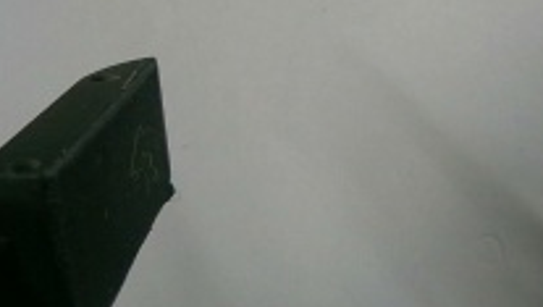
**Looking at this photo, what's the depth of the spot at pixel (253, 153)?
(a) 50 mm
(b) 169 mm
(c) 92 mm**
b

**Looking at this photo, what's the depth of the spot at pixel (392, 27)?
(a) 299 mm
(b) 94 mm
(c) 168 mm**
c

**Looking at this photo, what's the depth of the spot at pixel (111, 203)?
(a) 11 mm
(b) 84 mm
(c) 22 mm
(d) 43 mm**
b

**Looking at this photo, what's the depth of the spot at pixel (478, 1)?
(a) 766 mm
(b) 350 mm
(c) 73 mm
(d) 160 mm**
d

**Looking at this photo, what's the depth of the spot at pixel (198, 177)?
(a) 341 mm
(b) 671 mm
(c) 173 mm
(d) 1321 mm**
c

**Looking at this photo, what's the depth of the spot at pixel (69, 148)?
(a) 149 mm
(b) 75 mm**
b

